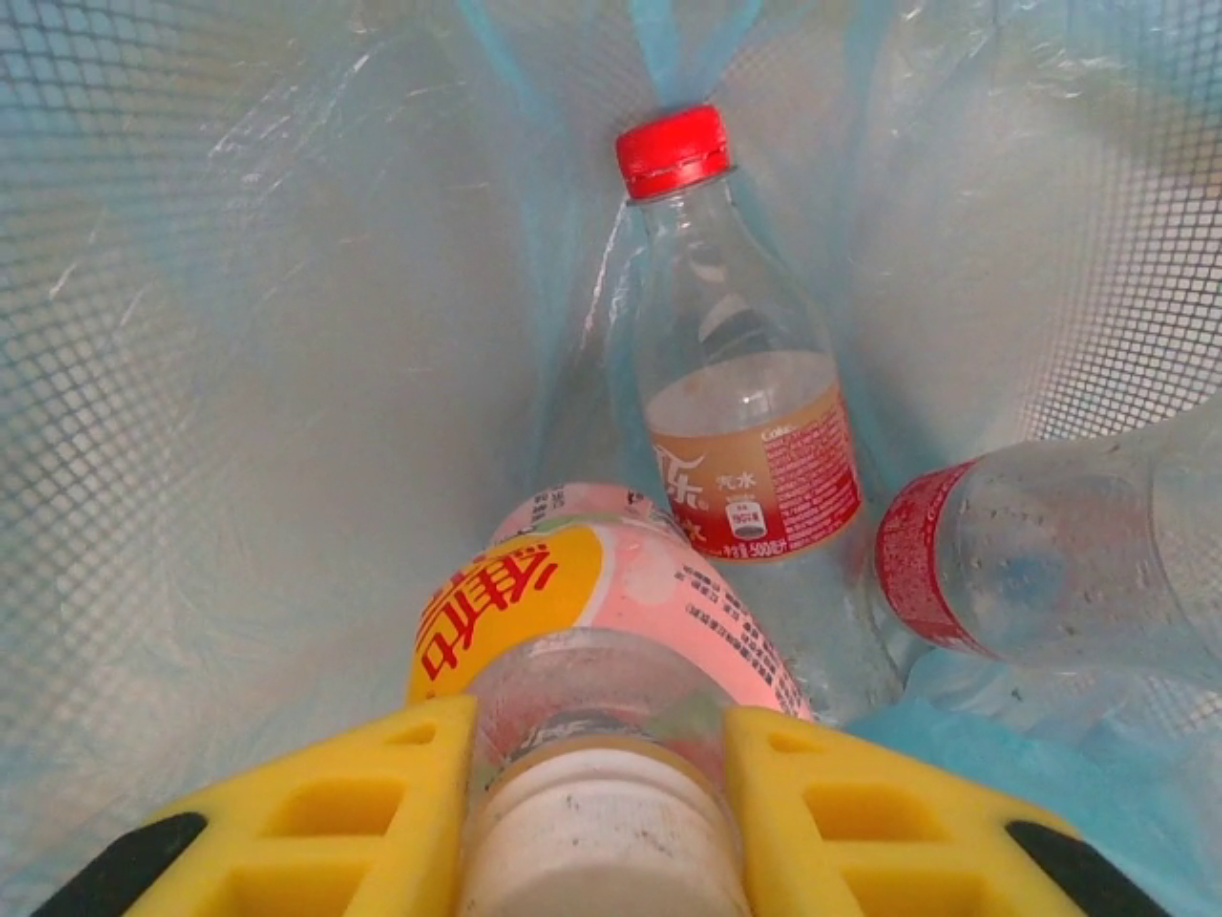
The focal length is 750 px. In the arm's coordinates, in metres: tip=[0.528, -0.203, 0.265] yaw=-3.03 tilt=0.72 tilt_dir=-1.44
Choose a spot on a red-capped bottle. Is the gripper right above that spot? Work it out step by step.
Red-capped bottle: pixel (736, 363)
Where the gripper would land: (604, 739)
Gap right in the picture ≈ 0.037 m
Gap up in the picture ≈ 0.094 m
Picture right, in the arm's axes = (cos(yaw), sin(yaw)) = (cos(-3.03), sin(-3.03)) = (-0.994, -0.111)
Picture up, in the arm's axes = (-sin(yaw), cos(yaw)) = (0.111, -0.994)
Move = gap right × picture right + gap up × picture up = 0.037 × (-0.994, -0.111) + 0.094 × (0.111, -0.994) = (-0.026, -0.098) m
New position = tip + move = (0.528, -0.203) + (-0.026, -0.098) = (0.502, -0.301) m
Distance to move = √((-0.026)² + (-0.098)²) = 0.101 m
Lined up (within 0.02 m)? 0.101 ≥ 0.02, so no
